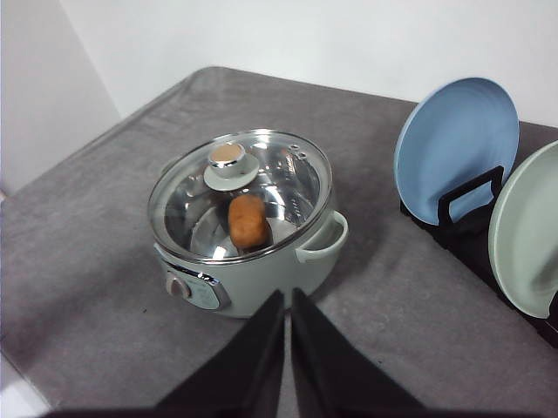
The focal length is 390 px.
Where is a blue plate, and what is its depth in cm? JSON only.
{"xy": [459, 134], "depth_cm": 54.2}
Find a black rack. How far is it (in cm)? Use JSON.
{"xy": [464, 237], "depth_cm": 54.2}
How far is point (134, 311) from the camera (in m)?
0.56
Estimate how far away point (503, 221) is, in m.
0.41
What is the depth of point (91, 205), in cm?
75.1
